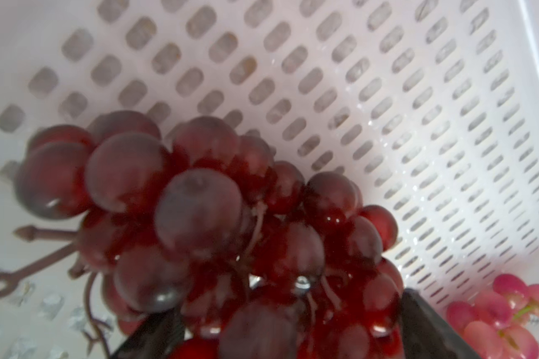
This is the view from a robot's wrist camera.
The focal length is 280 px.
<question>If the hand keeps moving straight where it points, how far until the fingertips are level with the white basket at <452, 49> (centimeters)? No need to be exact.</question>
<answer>5 centimeters</answer>
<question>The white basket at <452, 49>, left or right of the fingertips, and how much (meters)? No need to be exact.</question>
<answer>Right 0.06 meters</answer>
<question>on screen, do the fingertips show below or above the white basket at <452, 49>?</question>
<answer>Below</answer>
